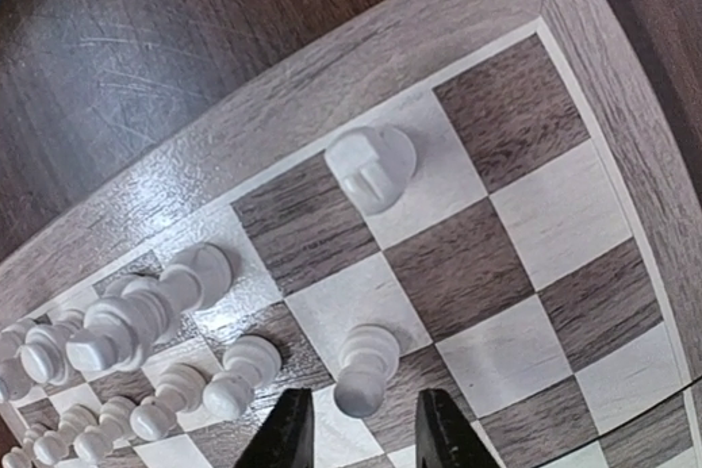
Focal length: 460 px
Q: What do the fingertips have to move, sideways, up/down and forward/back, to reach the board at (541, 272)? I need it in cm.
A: right: 4.6, then up: 1.8, then forward: 2.8
